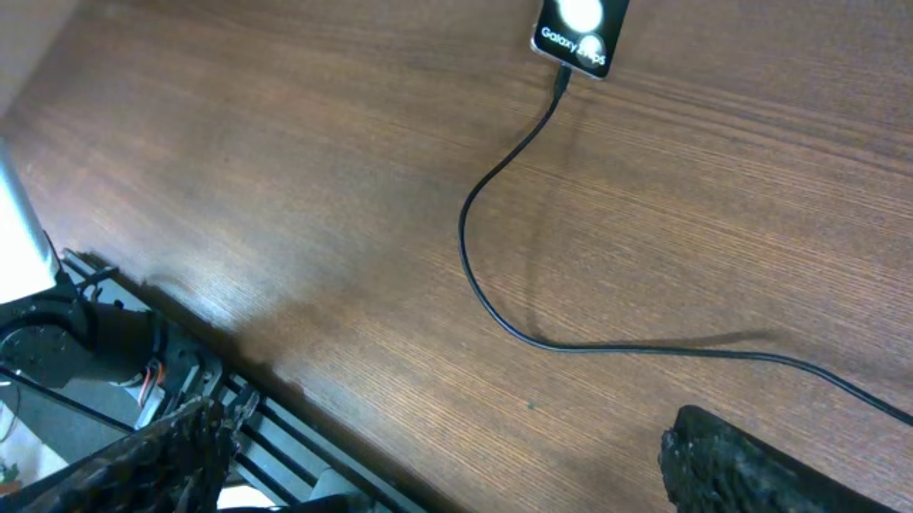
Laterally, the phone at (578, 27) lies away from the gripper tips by ten centimetres to the right.
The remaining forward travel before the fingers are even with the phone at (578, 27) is thirty-three centimetres.
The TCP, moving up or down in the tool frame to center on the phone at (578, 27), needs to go eight centimetres up.
